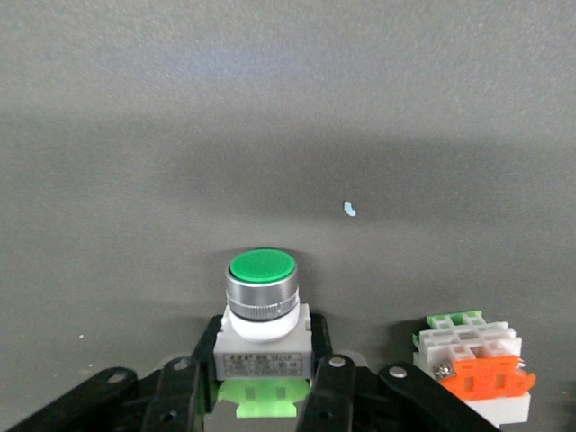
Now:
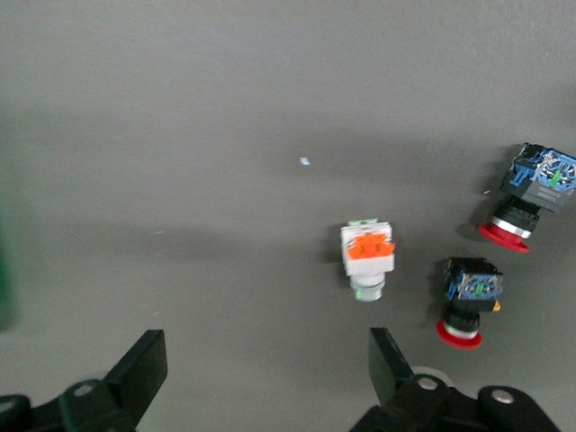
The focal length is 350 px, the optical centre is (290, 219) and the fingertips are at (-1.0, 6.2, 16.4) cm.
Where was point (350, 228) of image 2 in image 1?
[437, 333]
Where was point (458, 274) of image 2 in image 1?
out of view
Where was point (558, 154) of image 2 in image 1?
out of view
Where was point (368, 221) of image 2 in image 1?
[467, 318]
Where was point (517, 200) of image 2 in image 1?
out of view
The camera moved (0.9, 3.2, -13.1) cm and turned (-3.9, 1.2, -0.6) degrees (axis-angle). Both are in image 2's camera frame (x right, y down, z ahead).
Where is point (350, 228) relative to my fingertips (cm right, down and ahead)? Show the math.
Same point in image 1: (437, 333)
Lens distortion: small
Without the rotation = (437, 333) rotated by (3.9, -1.2, 0.6) degrees = (425, 308)
Parallax in y = 308 - 228 = 80 px
Pixels from centre = 308 - 219 = 89 px
Depth = (focal length · move down - pixels from centre · move ahead) / parallax = (350 · 3.2 - 89 · (-13.1)) / 80 = (1120 - (-1165.9)) / 80 = 2285.9 / 80 = 28.6 cm
Right of the camera = (x - centre x) · depth / focal length = (350 - 290) · 28.6 / 350 = 4.9 cm
Down from the camera = (y - centre y) · depth / focal length = (228 - 219) · 28.6 / 350 = 0.7 cm
From the fingertips = (right, down, depth) - fingertips = (4.9, 0.7, 28.6) - (-1.0, 6.2, 16.4) = (5.9, -5.5, 12.2) cm
Between the fingers? no
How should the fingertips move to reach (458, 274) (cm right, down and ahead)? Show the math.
Same point in image 1: out of view, so can't triangulate
Estimated depth ≈ 28.9 cm
Right of the camera = (x - centre x) · depth / focal length = (458 - 290) · 28.9 / 350 = 13.9 cm
Down from the camera = (y - centre y) · depth / focal length = (274 - 219) · 28.9 / 350 = 4.5 cm
From the fingertips = (right, down, depth) - fingertips = (13.9, 4.5, 28.9) - (-1.0, 6.2, 16.4) = (14.9, -1.7, 12.5) cm
Between the fingers? no
